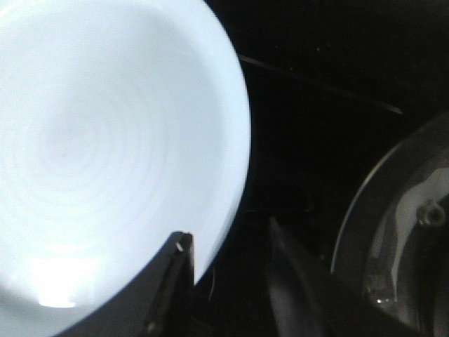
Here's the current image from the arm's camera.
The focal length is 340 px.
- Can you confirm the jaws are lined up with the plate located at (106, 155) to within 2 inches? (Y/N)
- N.
